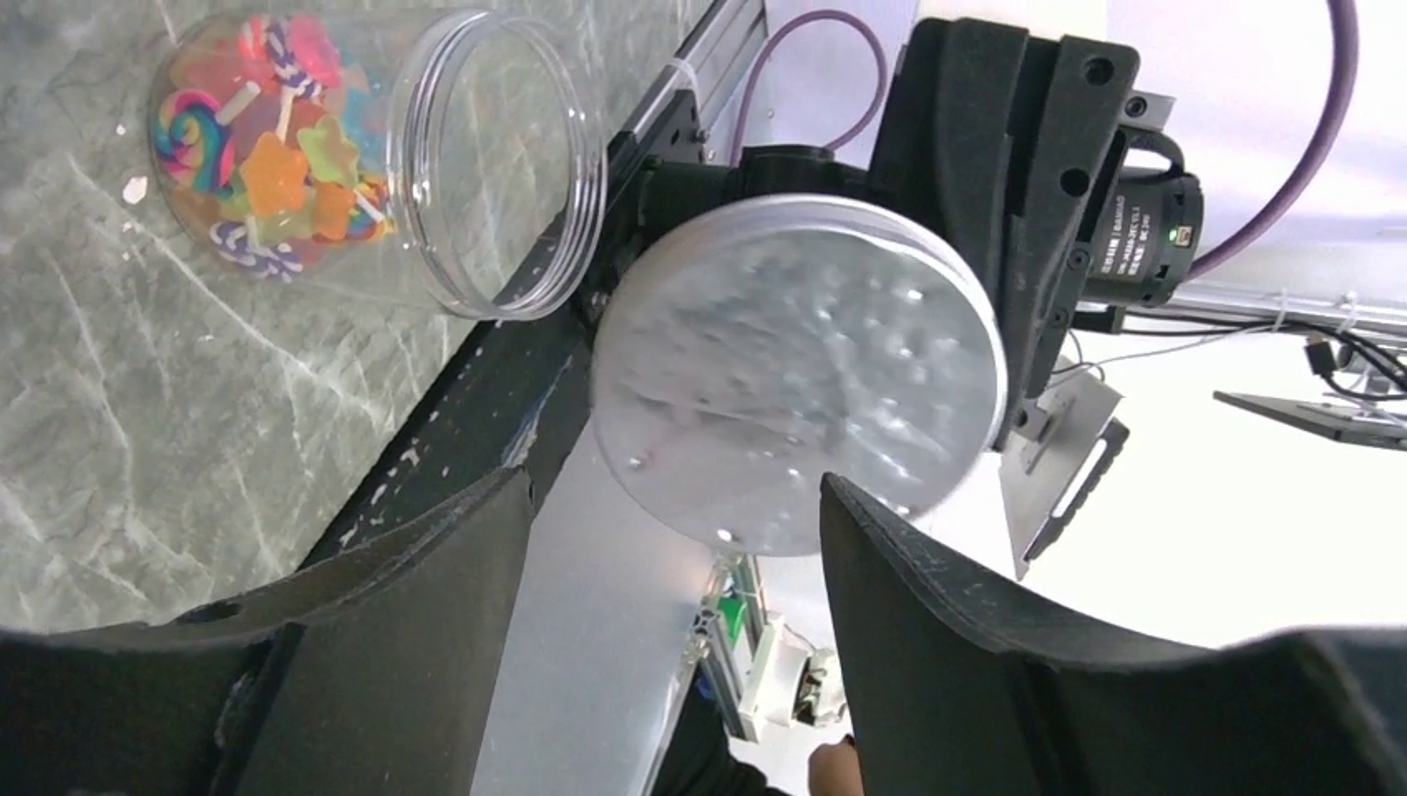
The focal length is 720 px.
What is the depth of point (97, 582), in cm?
20.5
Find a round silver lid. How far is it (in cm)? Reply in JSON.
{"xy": [798, 364], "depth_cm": 14.0}
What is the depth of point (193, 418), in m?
0.223
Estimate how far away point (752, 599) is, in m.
0.959
